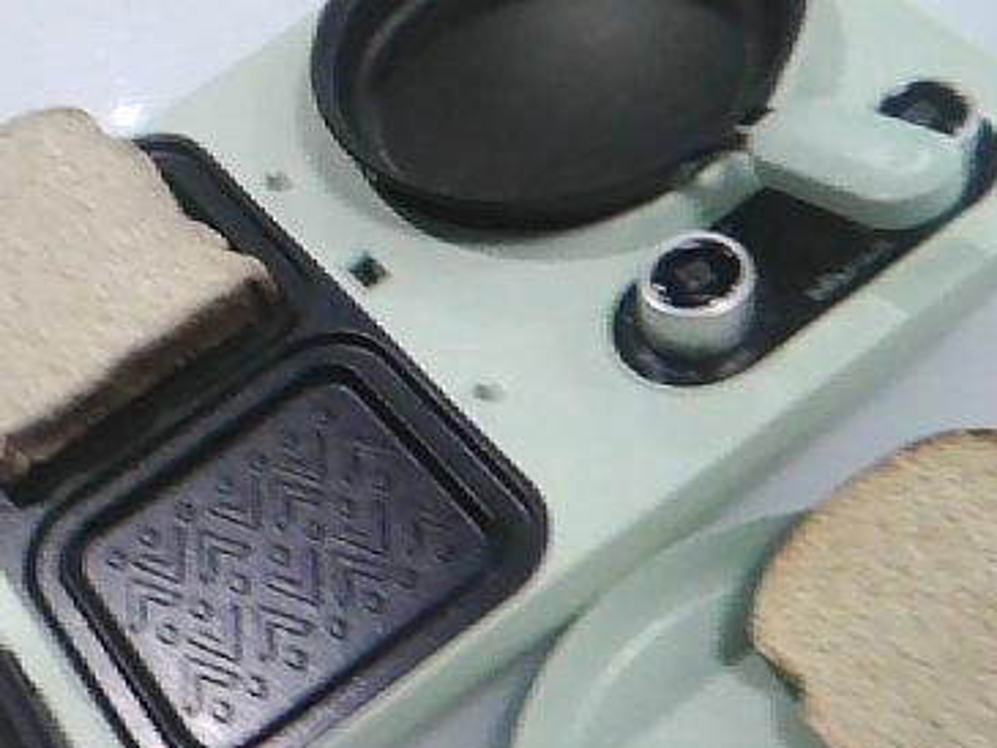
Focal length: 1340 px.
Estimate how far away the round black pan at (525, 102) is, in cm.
44.3
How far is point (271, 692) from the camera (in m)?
0.375
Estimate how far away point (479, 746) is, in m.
0.415
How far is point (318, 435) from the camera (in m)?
0.416
